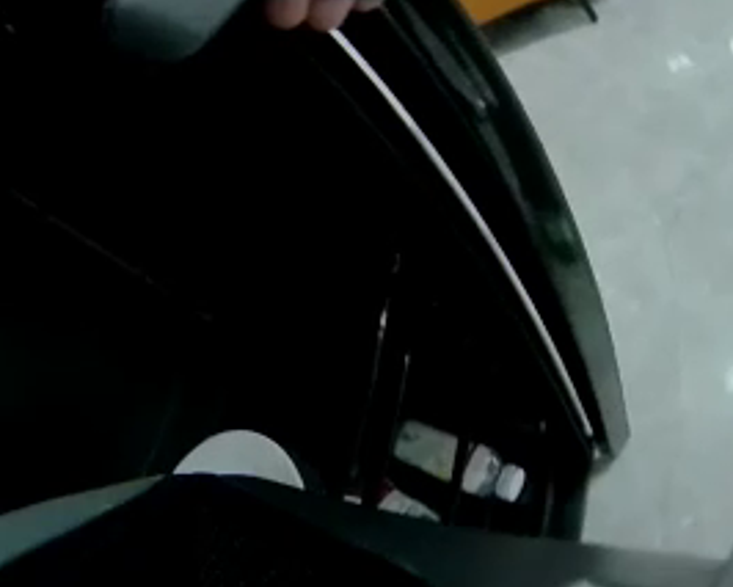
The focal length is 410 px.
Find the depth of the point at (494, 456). approximately 56 cm
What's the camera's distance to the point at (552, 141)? approximately 115 cm
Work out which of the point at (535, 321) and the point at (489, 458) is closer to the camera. the point at (535, 321)
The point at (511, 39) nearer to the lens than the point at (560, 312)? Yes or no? no
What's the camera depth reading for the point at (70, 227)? approximately 33 cm
